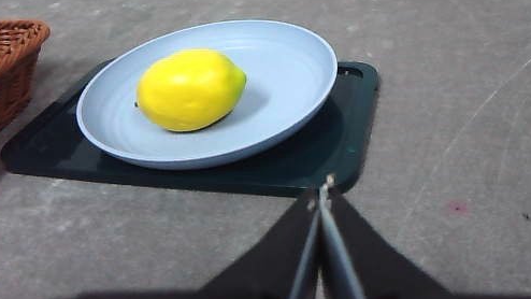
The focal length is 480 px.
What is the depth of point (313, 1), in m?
0.58
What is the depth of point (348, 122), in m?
0.36
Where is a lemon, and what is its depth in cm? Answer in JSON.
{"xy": [190, 87], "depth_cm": 33.6}
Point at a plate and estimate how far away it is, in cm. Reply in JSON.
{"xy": [288, 63], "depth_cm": 42.0}
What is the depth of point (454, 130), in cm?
35.0
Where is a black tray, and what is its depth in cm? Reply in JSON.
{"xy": [49, 148], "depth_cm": 36.6}
